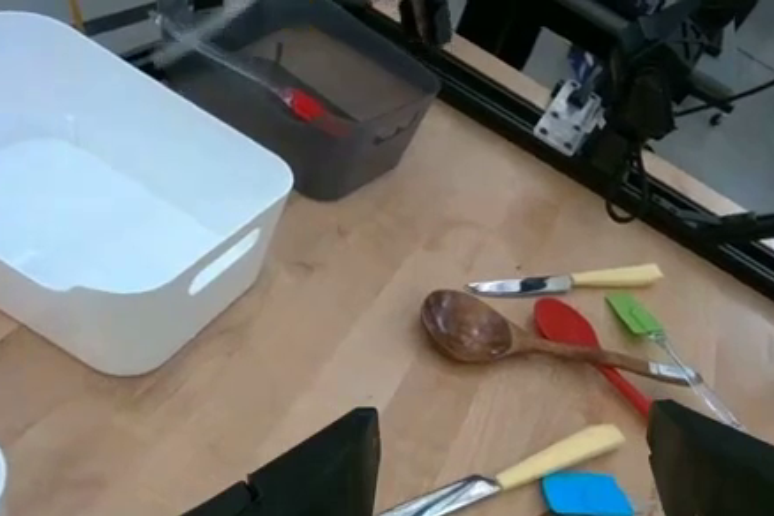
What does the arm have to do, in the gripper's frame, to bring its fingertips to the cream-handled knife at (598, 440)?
3.4 inches to the right; 6.0 inches down; 9.6 inches forward.
